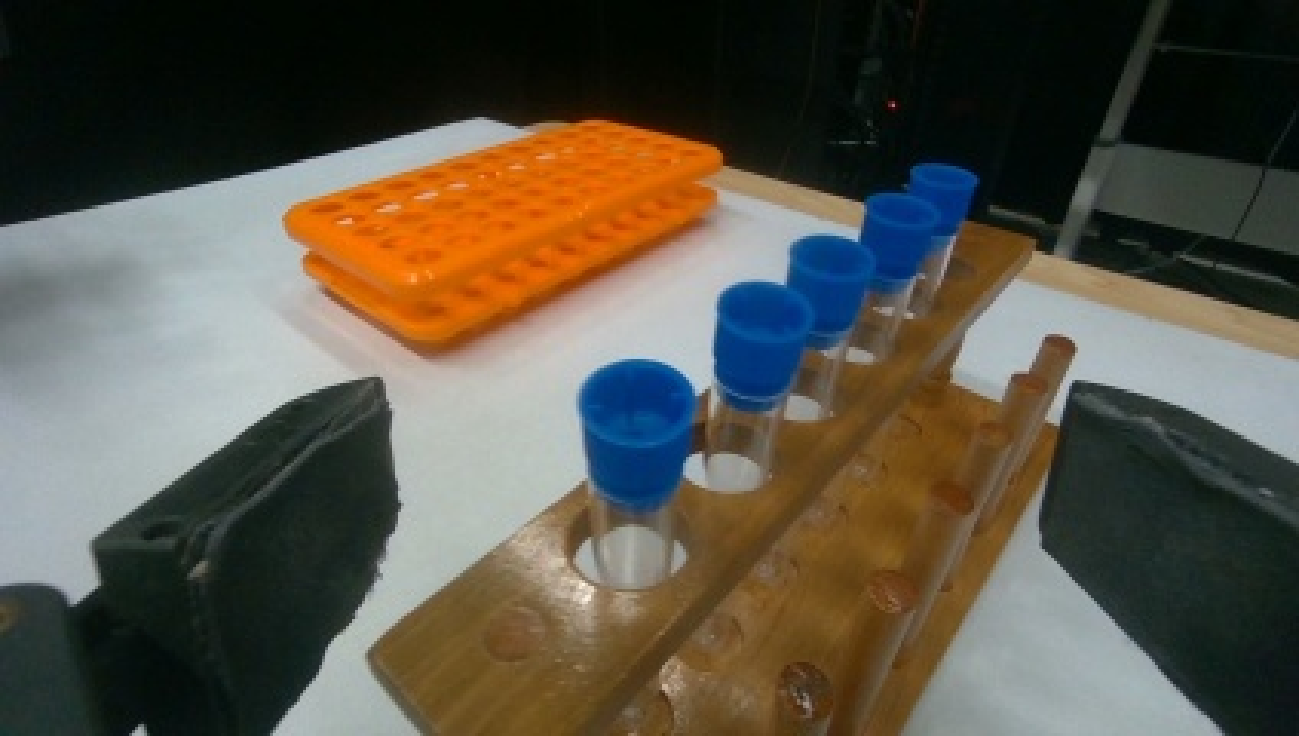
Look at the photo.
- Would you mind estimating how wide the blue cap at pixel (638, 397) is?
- 0.015 meters
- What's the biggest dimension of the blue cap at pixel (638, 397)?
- 0.022 meters
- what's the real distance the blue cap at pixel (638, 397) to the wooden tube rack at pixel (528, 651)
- 0.044 meters
